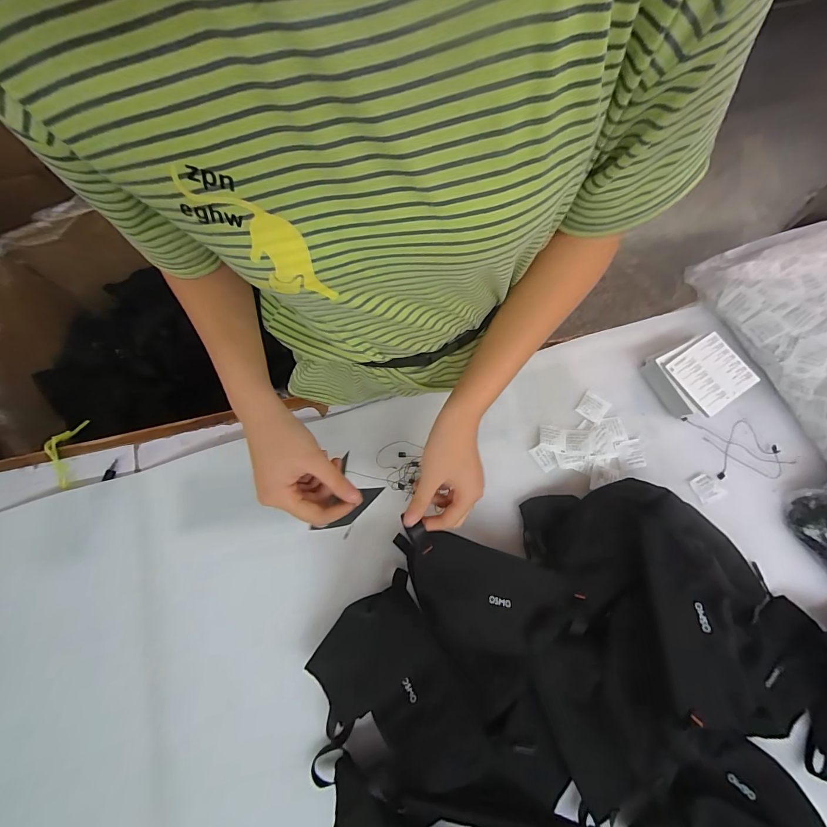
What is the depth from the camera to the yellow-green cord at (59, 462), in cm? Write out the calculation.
Opposite edges: (85, 420), (64, 489)
Actual size across the line of sight ≈ 10.6 cm
Size in the image = √((85 − 64)² + (489 − 420)²) = 72 px
Focal length ≈ 380 px
Distance from the camera = focal length × actual size ÷ size in the image = 380 × 10.6 ÷ 72 = 55.9 cm
